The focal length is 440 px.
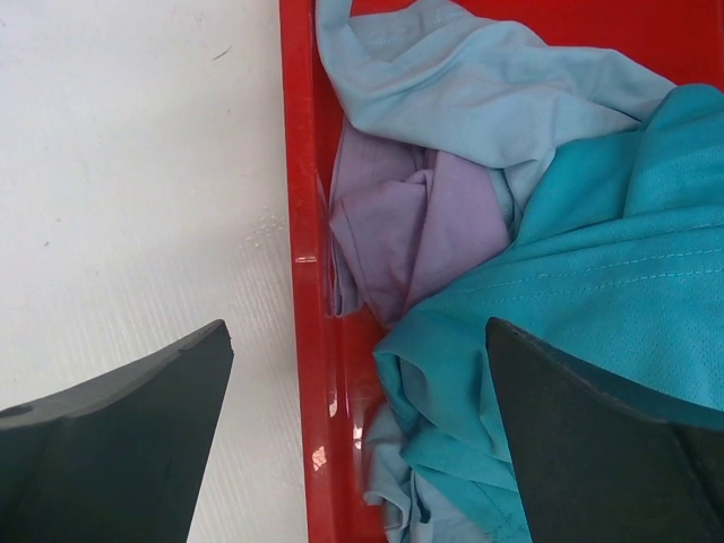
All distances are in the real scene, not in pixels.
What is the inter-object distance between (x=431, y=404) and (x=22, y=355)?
0.842 ft

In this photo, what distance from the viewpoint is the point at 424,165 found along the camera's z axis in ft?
0.762

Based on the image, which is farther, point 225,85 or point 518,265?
point 225,85

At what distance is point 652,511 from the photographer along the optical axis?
0.218 ft

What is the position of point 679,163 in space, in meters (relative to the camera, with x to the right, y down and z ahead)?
(0.125, -0.044, 0.173)

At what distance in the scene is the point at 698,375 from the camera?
6.42 inches

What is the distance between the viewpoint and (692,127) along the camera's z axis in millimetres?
173

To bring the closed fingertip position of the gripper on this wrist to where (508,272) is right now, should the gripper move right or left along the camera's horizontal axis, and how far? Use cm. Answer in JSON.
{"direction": "right", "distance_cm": 6.7}

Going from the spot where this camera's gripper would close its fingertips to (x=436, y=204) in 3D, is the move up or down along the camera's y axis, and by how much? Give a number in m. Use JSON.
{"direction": "up", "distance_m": 0.051}

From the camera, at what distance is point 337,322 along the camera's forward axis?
26.1 centimetres

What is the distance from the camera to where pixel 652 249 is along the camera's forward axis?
172 mm

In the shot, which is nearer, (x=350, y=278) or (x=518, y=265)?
(x=518, y=265)

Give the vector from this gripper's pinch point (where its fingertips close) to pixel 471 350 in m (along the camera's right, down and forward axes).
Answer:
(0.051, 0.018, 0.054)

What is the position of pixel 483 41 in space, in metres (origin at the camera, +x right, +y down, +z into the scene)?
(0.063, -0.124, 0.232)

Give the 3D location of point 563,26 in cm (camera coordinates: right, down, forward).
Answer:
(12.7, -15.9, 27.9)

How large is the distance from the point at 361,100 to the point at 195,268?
0.489 ft

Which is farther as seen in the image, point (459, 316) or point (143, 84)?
point (143, 84)

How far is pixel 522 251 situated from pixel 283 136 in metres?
0.170

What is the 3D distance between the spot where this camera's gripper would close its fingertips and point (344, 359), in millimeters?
125

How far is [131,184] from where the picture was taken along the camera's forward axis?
0.279 meters

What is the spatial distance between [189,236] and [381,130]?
0.468 ft

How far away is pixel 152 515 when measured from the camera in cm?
9.2

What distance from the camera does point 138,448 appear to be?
8.7 centimetres

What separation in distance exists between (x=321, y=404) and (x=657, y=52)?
0.988ft

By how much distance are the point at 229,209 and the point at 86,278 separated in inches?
3.96
